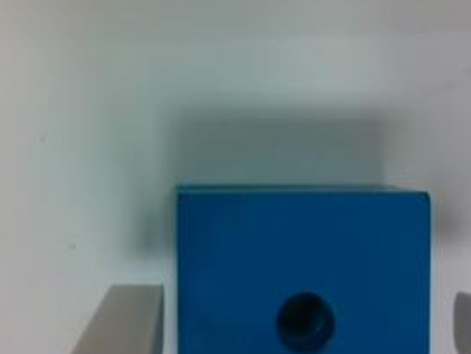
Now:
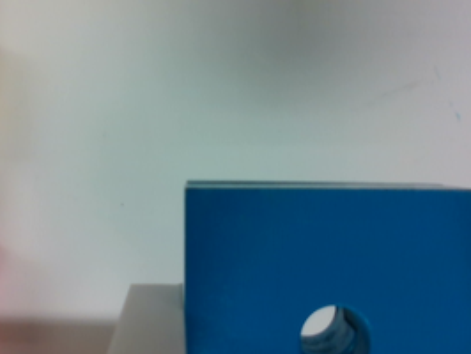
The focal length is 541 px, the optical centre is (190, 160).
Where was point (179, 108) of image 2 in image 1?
[166, 106]
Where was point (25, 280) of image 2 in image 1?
out of view
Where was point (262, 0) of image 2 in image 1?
out of view
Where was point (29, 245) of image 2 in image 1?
out of view
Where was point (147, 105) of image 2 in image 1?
[117, 101]
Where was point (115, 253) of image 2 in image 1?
[71, 330]
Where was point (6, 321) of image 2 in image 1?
out of view
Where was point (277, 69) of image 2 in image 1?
[313, 45]
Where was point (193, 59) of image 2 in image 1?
[187, 30]
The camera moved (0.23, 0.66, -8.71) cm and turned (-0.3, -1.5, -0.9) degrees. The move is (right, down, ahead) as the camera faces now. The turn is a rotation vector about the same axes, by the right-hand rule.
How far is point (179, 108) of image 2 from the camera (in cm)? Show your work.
In image 1: (166, 106)
Lens distortion: small
Corrected for the turn = (166, 106) rotated by (0.3, 1.5, 0.9) degrees = (181, 103)
Parallax in y = 103 - 108 = -5 px, too small to triangulate
Depth ≈ 25.4 cm
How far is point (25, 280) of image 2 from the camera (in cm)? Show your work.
In image 1: out of view, so can't triangulate
Depth ≈ 25.5 cm
